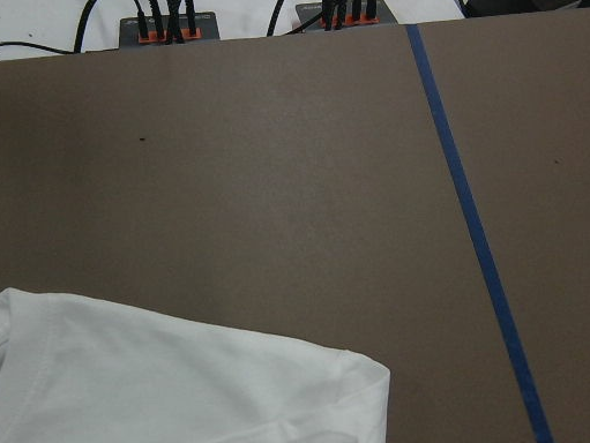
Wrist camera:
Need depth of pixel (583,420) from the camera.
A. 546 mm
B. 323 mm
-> B
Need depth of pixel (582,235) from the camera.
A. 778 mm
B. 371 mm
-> B
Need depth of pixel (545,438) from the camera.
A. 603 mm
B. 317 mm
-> B
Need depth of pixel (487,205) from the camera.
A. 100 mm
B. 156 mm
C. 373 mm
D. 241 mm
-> C
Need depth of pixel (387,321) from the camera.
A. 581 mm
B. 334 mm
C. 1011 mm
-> B
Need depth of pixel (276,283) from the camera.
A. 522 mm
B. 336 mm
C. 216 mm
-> B
